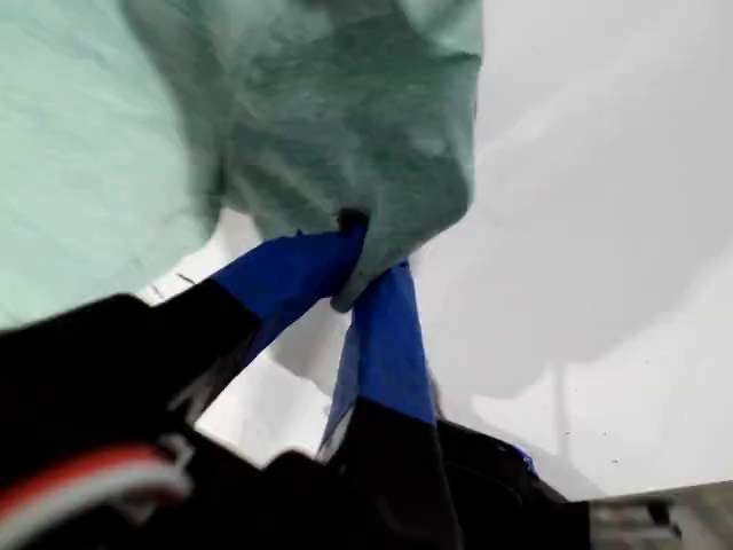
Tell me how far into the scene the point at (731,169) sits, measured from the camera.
0.126 m
